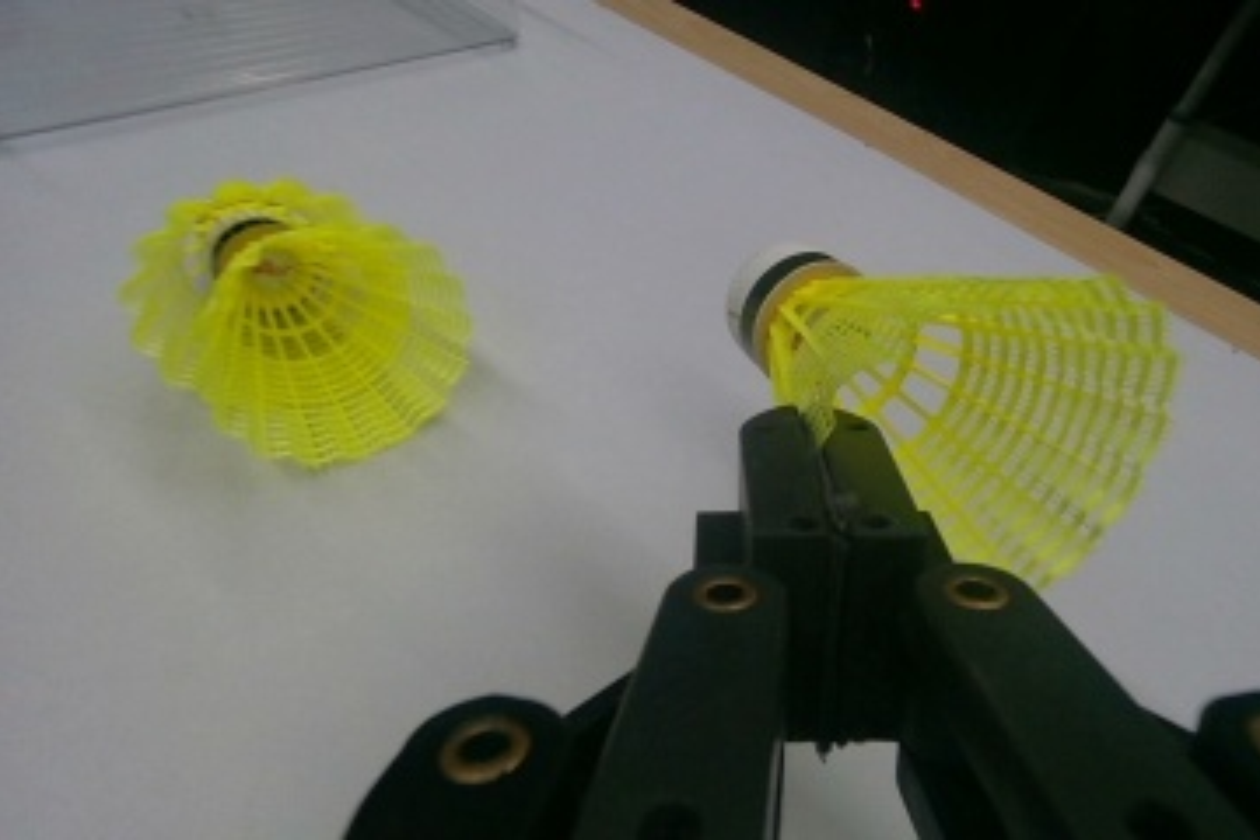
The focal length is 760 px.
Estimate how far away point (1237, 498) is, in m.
0.264
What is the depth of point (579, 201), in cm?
31.1
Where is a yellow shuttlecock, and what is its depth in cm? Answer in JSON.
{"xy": [302, 320], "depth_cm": 21.9}
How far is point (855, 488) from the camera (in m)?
0.087
